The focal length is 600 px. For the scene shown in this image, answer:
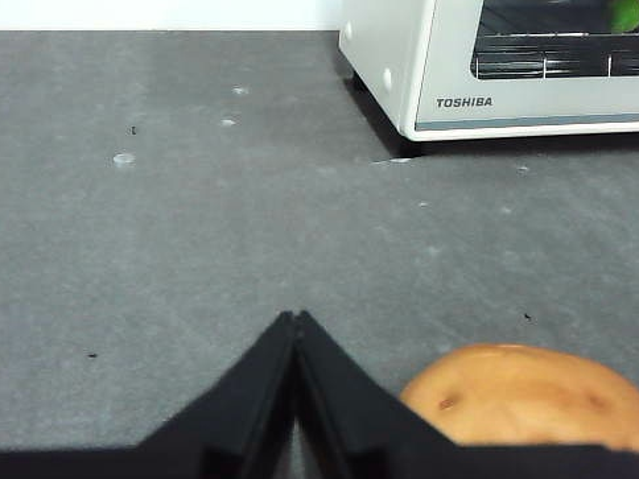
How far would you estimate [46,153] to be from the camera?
0.420 meters

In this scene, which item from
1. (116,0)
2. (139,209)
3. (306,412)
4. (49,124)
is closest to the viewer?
(306,412)

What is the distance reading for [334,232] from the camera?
1.197 ft

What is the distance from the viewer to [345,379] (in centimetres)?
9.9

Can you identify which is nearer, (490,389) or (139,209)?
(490,389)

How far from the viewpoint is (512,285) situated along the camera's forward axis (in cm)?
33.5

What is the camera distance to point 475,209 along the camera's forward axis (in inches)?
15.70

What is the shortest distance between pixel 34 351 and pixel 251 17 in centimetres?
54.2

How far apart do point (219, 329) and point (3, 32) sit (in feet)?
1.738

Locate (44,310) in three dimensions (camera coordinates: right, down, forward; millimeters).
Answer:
(-135, 35, 292)

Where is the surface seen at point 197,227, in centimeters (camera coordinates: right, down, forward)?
(-7.4, -0.7, 35.9)

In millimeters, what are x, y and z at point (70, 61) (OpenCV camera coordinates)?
(-246, -176, 577)

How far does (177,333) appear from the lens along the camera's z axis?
287 mm

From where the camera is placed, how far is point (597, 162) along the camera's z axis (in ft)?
1.526

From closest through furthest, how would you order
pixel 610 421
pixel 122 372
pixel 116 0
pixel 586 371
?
pixel 610 421
pixel 586 371
pixel 122 372
pixel 116 0

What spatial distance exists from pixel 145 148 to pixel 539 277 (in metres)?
0.282

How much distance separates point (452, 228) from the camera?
37.8cm

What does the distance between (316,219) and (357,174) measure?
67 mm

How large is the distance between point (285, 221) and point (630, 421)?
0.223 meters

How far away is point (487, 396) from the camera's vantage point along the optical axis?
19.9 cm

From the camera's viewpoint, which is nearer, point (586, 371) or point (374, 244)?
point (586, 371)

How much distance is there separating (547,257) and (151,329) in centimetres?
22.8

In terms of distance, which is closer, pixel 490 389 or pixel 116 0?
pixel 490 389
